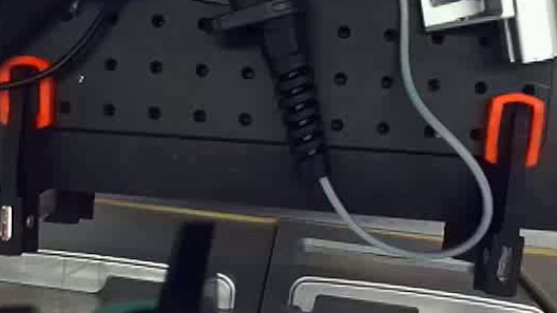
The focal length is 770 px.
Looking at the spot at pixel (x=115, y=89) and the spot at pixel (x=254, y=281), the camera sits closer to the spot at pixel (x=115, y=89).
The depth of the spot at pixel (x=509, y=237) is 41 centimeters.
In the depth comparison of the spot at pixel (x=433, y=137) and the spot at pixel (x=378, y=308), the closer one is the spot at pixel (x=433, y=137).
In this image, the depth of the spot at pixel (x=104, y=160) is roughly 45 centimeters.
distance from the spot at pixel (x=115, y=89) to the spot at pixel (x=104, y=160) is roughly 4 centimeters
